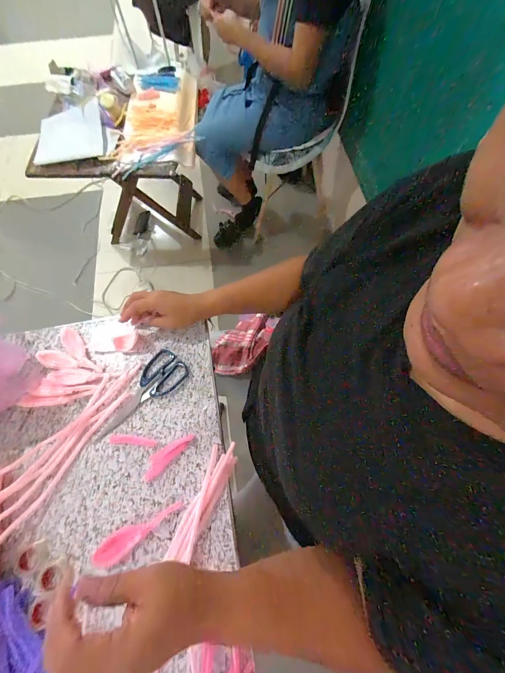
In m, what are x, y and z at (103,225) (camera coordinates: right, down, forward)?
(-0.771, -0.574, 1.365)

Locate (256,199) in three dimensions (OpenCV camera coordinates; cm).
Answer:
(1.9, -66.3, 127.8)

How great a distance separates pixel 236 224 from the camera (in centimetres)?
137.5

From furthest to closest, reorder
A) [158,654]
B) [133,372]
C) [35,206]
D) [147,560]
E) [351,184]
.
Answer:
[35,206]
[351,184]
[133,372]
[147,560]
[158,654]

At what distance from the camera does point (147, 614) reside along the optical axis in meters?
0.218

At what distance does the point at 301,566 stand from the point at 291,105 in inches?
47.73

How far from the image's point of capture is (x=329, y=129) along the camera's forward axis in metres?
0.951

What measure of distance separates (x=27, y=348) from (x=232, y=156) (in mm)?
998

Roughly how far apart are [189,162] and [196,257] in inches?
19.11

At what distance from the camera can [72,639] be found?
0.634 feet

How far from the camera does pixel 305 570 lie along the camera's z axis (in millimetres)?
285

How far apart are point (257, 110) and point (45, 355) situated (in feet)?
3.414

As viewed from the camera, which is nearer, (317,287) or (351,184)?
(317,287)

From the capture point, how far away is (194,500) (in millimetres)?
392

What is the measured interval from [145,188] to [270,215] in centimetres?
70.5

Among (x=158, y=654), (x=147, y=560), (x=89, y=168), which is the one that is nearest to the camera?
(x=158, y=654)

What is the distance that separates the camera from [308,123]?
0.949 meters

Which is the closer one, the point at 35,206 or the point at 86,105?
the point at 86,105

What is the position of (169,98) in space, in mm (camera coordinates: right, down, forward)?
(-327, -931, 1029)

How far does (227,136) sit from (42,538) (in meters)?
1.251

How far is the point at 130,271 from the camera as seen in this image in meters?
1.359

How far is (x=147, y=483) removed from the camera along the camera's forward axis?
15.87 inches

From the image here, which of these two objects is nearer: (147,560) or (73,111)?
(147,560)
